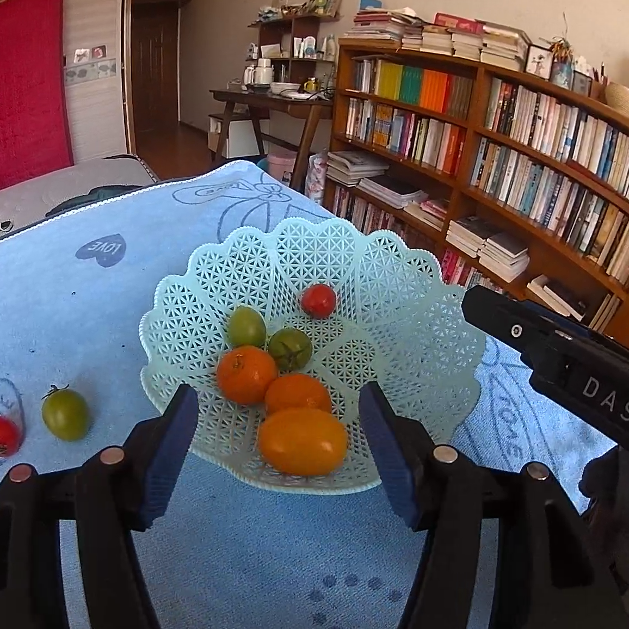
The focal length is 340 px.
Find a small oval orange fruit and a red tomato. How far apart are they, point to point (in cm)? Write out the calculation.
Small oval orange fruit: pixel (247, 370), depth ≈ 19.9 cm
Red tomato: pixel (319, 298), depth ≈ 26.1 cm
Difference across the image ≈ 6.7 cm
Depth difference = 26.1 - 19.9 = 6.2 cm
Distance = √(difference across the image² + depth difference²) = √(6.7² + 6.2²) = 9.1 cm
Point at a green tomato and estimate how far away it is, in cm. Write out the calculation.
Pixel: (247, 328)
Edges: (227, 326), (265, 327)
Apparent size = √((265 - 227)² + (327 - 326)²) = 38 px
Physical size ≈ 2.7 cm
Distance = focal length × physical size / apparent size = 340 × 2.7 / 38 = 24.2 cm
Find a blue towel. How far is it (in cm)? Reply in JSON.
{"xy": [244, 566], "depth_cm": 13.8}
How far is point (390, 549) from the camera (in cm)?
14.2
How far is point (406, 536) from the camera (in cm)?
14.7
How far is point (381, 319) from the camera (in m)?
0.259
